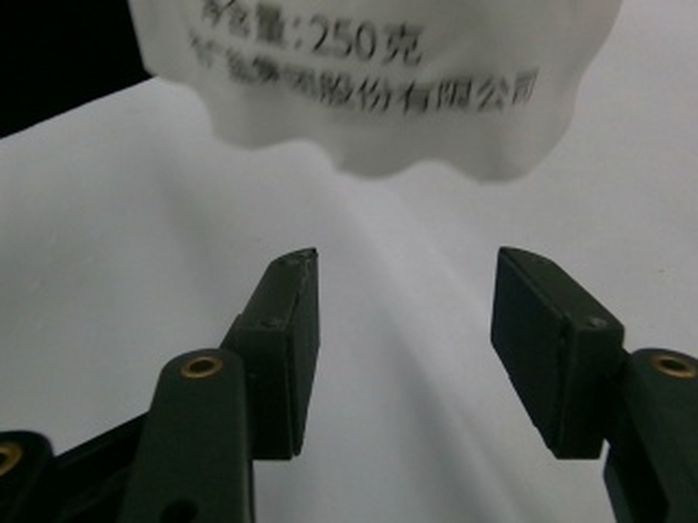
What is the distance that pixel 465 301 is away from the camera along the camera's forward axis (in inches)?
6.83

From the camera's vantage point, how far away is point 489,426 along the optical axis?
0.474 ft

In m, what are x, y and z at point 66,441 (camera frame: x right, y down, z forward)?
(-0.099, 0.063, 0.170)

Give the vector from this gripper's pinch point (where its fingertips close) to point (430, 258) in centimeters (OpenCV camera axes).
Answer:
(1.9, -0.8, 7.7)

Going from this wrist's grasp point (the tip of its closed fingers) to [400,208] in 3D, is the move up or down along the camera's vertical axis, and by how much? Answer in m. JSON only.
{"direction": "up", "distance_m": 0.030}

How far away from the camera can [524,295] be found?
0.087 metres

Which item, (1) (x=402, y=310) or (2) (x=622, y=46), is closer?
(1) (x=402, y=310)

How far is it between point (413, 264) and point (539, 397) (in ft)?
0.361

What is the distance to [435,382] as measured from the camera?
157mm

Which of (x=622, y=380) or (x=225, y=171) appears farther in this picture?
(x=225, y=171)

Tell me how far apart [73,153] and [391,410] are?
249 mm

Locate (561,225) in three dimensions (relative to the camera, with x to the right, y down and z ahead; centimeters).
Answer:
(8.6, -1.4, 18.7)

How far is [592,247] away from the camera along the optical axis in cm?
17.7

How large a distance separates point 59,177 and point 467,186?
0.225 m

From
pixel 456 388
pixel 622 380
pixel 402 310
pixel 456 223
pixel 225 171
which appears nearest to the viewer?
pixel 622 380

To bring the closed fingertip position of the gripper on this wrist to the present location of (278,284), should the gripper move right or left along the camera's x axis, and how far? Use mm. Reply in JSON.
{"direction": "left", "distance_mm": 27}

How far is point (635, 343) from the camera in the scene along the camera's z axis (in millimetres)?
151

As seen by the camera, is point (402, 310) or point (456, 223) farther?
point (456, 223)

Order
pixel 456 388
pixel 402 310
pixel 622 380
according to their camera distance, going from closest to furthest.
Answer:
pixel 622 380 → pixel 456 388 → pixel 402 310

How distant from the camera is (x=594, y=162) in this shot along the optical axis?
0.670 feet

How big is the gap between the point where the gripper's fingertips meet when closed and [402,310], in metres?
0.066

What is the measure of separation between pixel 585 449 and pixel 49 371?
0.195 meters

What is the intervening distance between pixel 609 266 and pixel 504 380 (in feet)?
0.201

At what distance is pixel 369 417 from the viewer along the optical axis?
15.4 centimetres

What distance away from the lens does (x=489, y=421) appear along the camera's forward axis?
0.145 meters

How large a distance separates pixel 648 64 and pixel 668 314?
0.157 meters

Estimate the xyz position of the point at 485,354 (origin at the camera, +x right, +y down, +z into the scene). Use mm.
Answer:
(46, 31, 159)
